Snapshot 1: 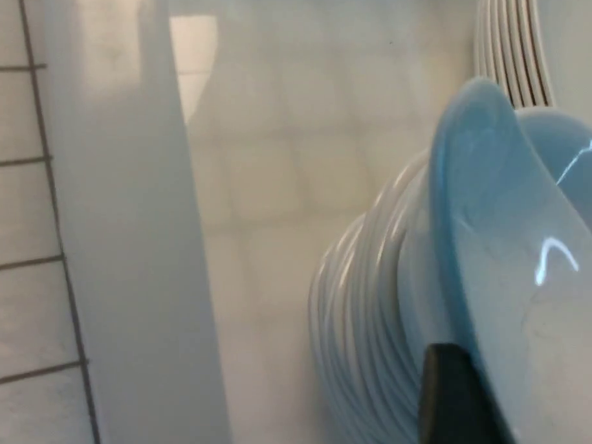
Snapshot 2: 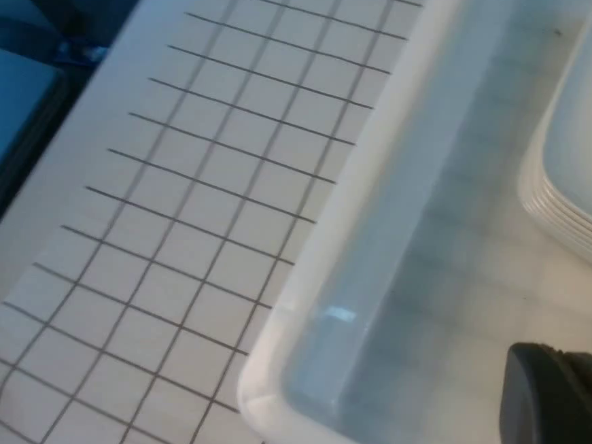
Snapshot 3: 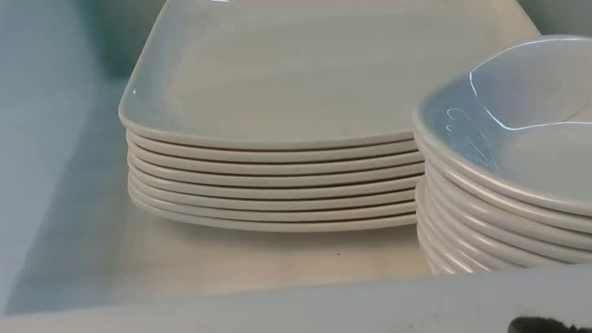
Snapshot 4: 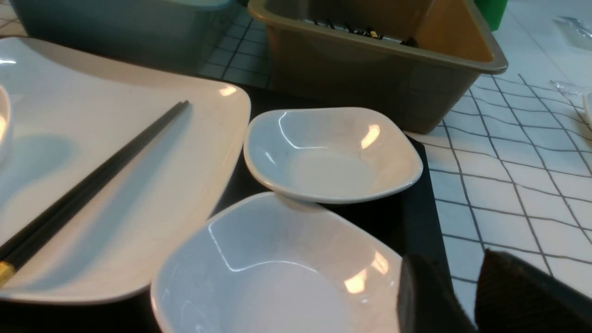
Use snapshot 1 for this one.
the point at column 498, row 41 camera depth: 12 inches
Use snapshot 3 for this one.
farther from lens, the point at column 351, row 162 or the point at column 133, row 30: the point at column 133, row 30
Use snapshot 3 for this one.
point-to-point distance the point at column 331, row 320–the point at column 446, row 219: 5 inches
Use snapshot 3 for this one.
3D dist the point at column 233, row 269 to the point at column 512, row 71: 7 inches
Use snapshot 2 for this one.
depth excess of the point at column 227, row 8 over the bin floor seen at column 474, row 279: 6 inches
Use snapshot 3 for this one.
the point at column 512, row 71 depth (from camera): 13 inches
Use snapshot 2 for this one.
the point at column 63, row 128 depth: 23 inches
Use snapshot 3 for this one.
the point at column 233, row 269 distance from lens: 16 inches
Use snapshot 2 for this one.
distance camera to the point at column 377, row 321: 18 inches
